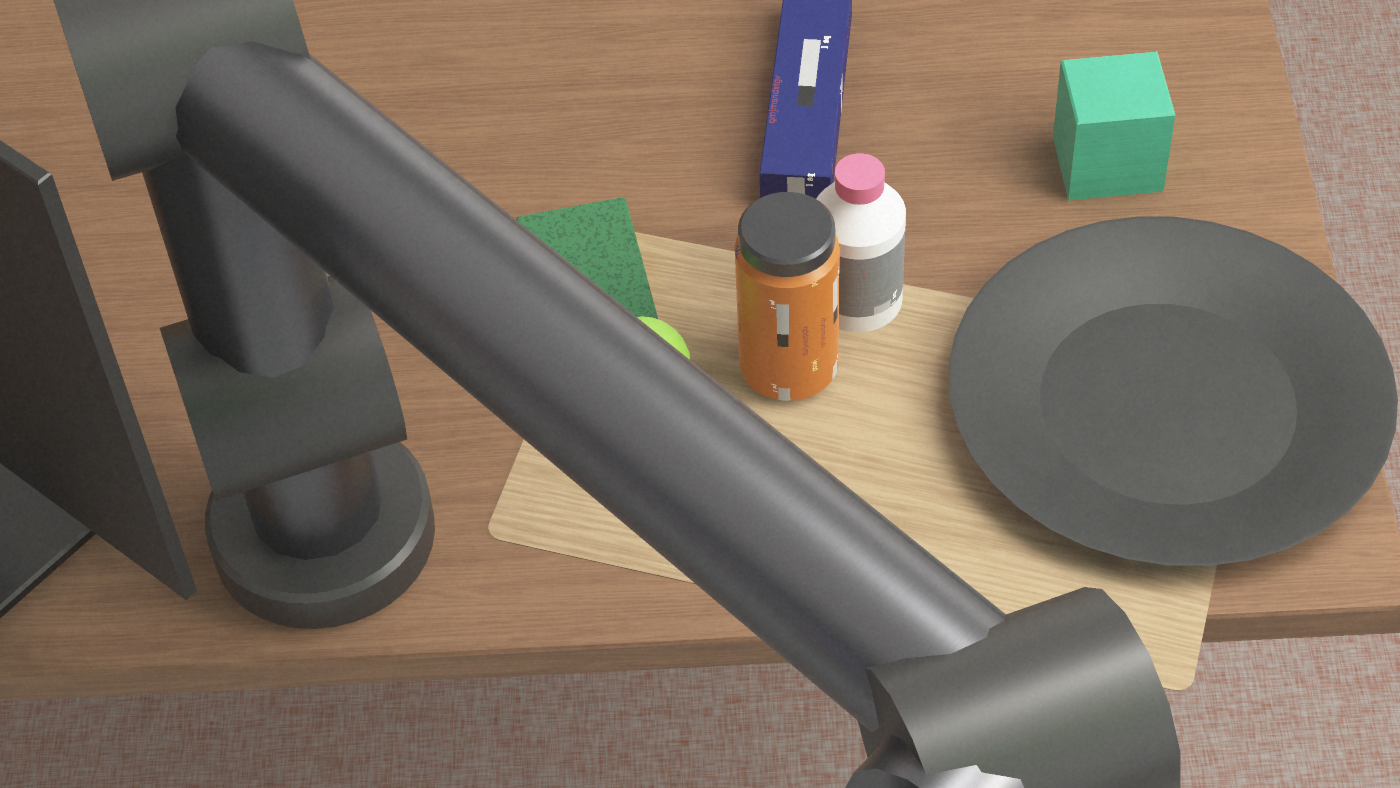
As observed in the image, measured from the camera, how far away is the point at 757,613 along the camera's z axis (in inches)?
44.53

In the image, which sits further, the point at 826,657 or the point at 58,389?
the point at 58,389

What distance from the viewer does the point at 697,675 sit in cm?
243.0

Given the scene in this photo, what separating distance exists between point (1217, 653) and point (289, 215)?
4.660 feet

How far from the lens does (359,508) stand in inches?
57.72

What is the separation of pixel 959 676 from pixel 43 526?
678 mm

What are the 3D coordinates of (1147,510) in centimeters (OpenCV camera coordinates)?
(26.5, 6.9, 151.0)

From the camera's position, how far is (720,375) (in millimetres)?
1593

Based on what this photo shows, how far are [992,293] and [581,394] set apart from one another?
1.655ft

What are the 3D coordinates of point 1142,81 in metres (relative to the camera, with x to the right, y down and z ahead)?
(0.283, -0.200, 1.634)

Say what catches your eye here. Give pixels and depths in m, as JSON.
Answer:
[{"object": "bottle", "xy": [867, 243], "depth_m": 1.545}, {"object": "plate", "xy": [1173, 391], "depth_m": 1.567}]

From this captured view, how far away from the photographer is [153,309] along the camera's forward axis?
1645 mm

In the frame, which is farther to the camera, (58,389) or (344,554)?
(344,554)

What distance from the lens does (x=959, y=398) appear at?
60.91 inches

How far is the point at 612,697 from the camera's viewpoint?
2.42 m

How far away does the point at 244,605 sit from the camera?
58.74 inches

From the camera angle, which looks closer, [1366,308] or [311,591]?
[311,591]

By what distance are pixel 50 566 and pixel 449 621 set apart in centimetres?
24.2
